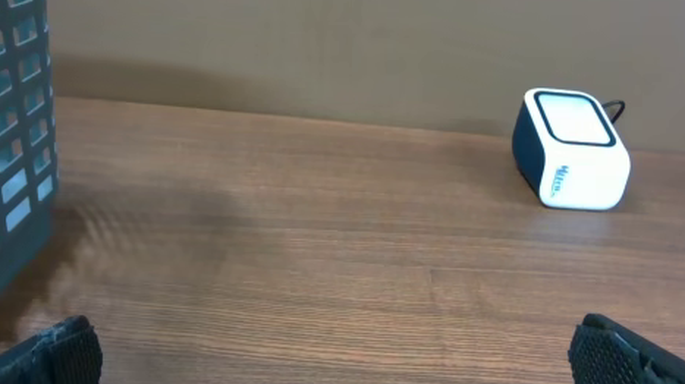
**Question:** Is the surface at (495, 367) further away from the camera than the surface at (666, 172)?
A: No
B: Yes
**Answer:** A

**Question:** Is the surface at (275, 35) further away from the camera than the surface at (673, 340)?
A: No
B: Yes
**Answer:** B

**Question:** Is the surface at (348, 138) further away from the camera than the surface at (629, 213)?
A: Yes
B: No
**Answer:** A

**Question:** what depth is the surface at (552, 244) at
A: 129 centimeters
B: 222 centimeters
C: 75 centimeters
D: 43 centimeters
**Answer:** D

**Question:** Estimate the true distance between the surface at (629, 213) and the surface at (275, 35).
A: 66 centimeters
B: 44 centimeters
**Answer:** B

